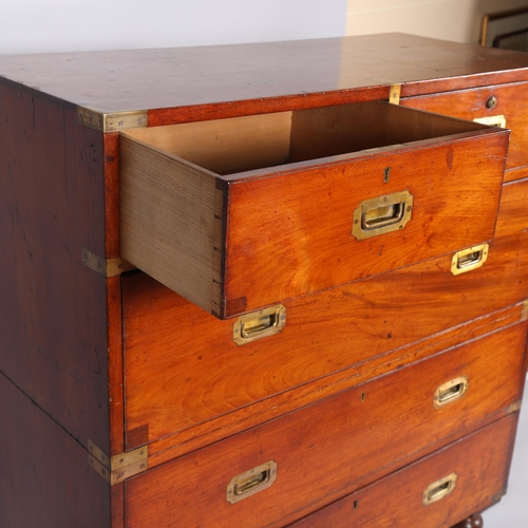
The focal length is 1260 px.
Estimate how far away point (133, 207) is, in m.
1.722
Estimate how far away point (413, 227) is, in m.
1.780
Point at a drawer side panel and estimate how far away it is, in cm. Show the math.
Location: (172, 222)
Edges: (130, 137), (214, 313)
Span in the image = √((214 - 130)² + (313 - 137)²) = 195 px
Real span ≈ 25.5 cm
Distance = focal length × real span / span in the image = 1260 × 25.5 / 195 = 164.8 cm
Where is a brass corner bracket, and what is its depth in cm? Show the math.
Location: (112, 119)
Edges: (77, 118), (147, 120)
Span in the image = √((147 - 77)² + (120 - 118)²) = 70 px
Real span ≈ 9.4 cm
Distance = focal length × real span / span in the image = 1260 × 9.4 / 70 = 169.2 cm
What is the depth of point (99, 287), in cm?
179.1
